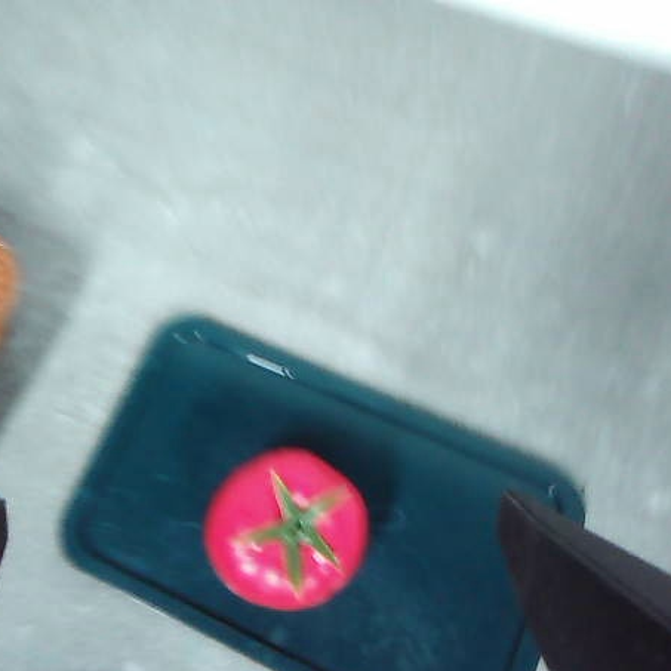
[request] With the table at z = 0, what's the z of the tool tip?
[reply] I'd estimate 26.8 cm.
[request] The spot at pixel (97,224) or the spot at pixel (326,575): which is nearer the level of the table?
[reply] The spot at pixel (97,224) is lower.
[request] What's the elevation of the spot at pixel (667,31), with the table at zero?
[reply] Its height is 1.9 cm.
